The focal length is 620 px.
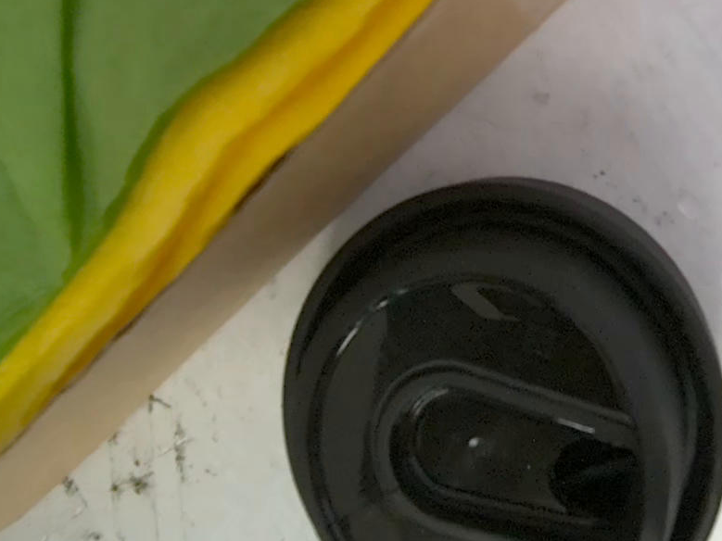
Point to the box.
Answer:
(432, 47)

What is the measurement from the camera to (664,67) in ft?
0.366

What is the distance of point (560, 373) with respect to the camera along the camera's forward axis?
10.4 cm

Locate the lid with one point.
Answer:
(507, 414)

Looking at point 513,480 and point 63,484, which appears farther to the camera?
point 63,484

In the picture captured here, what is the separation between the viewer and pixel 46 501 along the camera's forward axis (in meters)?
0.196

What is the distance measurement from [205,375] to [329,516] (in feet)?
0.180

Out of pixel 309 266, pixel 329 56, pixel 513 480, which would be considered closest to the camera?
pixel 329 56

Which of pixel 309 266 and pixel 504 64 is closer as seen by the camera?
pixel 504 64

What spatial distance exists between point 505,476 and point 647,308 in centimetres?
3.9

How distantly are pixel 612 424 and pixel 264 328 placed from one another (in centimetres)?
8.7

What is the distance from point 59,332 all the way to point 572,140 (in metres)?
0.095

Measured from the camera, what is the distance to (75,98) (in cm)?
10.8

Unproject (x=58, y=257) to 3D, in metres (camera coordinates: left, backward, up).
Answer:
(0.044, -0.114, 0.002)

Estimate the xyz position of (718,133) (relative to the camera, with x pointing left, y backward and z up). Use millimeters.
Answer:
(-70, -109, 25)

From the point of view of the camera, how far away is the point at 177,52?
0.325 ft

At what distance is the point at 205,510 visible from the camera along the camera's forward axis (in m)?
0.176

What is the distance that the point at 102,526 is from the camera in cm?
19.0

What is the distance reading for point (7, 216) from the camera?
0.386 ft
